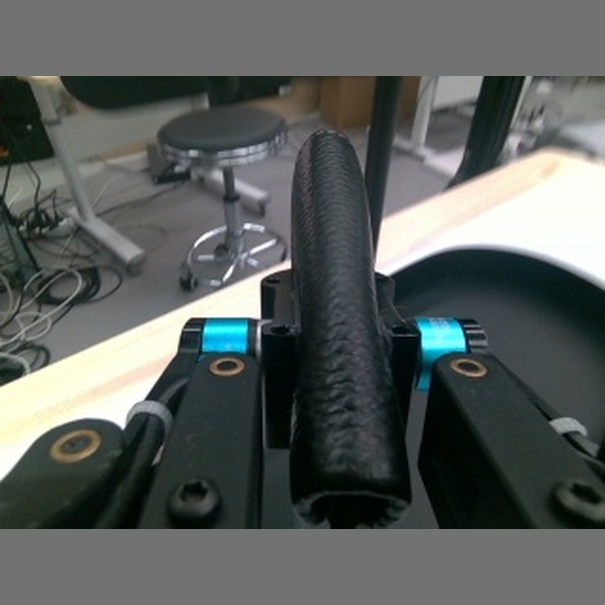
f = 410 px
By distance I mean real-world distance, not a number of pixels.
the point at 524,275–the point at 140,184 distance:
1.97 m
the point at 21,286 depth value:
1.31 m
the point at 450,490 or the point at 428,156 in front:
the point at 450,490
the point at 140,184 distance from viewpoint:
1.95 m
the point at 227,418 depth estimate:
0.06 m
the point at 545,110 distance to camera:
2.73 m
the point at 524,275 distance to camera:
0.31 m
